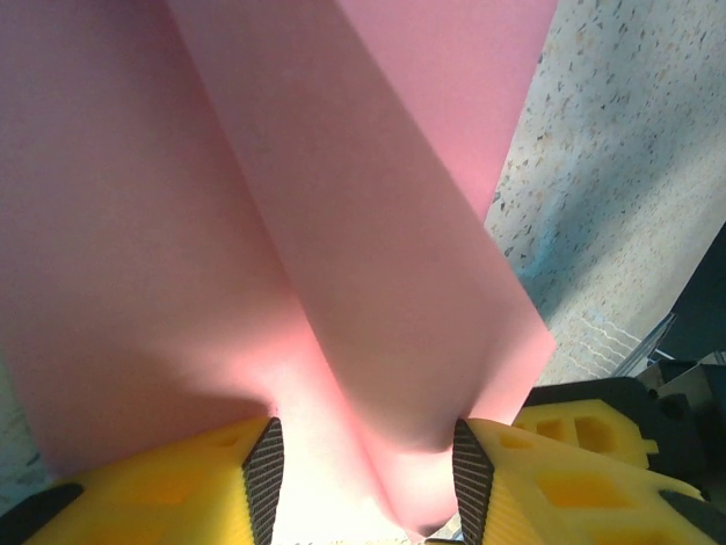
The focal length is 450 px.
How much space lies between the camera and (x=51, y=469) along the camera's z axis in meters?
0.063

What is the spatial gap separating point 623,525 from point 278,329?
0.190ft

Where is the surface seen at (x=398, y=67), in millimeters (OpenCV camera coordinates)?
(6, -32, 71)

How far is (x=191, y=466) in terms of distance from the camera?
2.68 inches

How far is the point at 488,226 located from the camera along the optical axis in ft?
0.384

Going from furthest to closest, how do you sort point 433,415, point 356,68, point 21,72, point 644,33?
point 644,33 > point 433,415 > point 356,68 > point 21,72

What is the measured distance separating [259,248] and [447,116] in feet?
0.142

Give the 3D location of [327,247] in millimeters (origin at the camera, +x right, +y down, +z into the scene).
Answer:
(-6, -4, 72)

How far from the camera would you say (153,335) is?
64 millimetres

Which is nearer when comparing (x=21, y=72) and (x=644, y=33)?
(x=21, y=72)

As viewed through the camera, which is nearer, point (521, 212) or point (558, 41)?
point (558, 41)

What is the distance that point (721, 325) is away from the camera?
1.879 feet

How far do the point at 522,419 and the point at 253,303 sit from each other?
3.95 inches

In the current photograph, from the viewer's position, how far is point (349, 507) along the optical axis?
143 mm

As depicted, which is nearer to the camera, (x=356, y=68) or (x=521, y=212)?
(x=356, y=68)

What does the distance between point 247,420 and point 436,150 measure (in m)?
0.063

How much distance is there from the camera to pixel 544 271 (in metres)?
0.164

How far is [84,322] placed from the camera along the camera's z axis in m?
0.056

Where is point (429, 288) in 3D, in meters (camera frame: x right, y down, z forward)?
(0.012, 0.003, 0.081)

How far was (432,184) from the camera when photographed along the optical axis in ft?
0.245

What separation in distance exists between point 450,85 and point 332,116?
0.029 m

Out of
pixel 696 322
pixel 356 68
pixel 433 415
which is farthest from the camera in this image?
pixel 696 322

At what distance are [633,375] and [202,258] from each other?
0.677m
